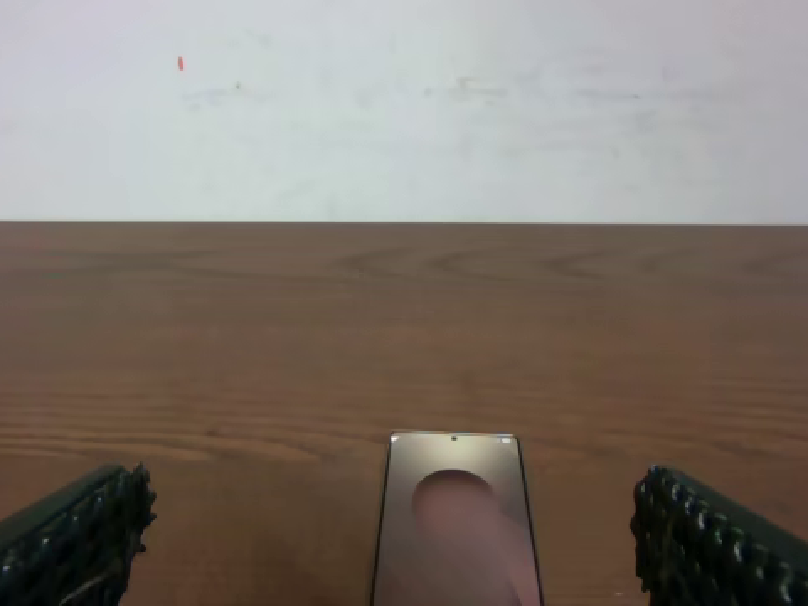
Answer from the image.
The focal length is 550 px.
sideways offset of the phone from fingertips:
right: 29 millimeters
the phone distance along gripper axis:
107 millimeters
